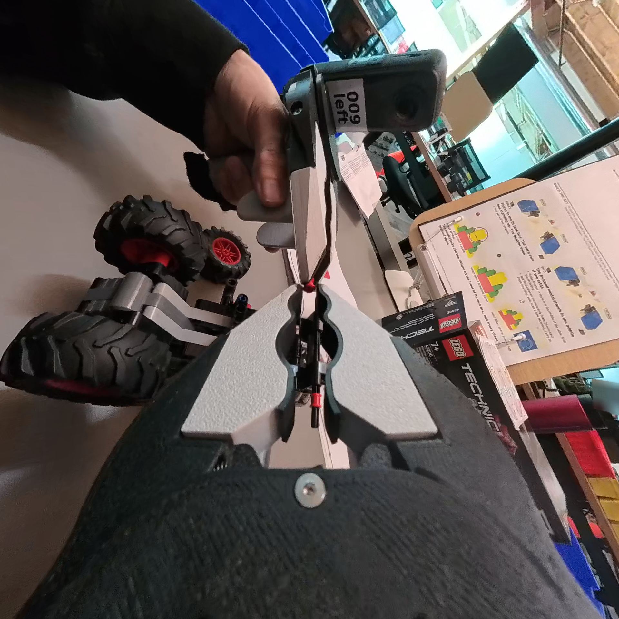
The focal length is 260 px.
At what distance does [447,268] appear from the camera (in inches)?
18.56

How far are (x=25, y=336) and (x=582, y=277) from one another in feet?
2.071

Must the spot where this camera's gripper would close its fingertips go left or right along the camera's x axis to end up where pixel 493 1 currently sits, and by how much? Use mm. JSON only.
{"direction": "right", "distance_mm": 3099}

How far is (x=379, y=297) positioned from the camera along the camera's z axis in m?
0.515

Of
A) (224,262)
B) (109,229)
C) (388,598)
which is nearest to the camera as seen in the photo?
(388,598)

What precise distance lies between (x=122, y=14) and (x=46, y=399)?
23.6 cm

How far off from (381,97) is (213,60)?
117mm

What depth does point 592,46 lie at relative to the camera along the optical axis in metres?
4.323

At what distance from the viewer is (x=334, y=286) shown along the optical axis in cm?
40.2

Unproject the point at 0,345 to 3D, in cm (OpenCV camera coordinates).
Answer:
(-17.4, 2.0, 14.6)

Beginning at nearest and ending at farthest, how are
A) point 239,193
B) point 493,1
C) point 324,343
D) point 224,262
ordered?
point 324,343 → point 239,193 → point 224,262 → point 493,1

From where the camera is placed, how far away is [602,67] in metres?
4.395

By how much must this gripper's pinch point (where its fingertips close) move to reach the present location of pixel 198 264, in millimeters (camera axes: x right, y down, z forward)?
(-67, -13, 4)

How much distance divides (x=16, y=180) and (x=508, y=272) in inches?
23.86

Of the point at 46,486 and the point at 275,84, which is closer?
the point at 46,486

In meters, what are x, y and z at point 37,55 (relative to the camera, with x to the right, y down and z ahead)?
(-0.188, -0.175, 0.179)

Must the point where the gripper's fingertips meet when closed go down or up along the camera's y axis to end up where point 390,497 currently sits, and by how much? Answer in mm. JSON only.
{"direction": "down", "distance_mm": 50}

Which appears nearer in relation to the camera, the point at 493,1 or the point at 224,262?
the point at 224,262

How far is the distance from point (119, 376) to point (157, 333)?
0.155ft

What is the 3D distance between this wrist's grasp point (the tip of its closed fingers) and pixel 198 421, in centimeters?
10.1

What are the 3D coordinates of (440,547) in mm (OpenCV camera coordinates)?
(22, 39, 43)

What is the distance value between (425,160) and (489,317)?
69.83 inches

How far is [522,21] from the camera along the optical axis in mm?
4724

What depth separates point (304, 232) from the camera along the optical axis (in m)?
0.145

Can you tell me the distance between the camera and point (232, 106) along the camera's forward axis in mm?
174

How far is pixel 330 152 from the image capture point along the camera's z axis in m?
0.192

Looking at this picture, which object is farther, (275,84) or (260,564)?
(275,84)
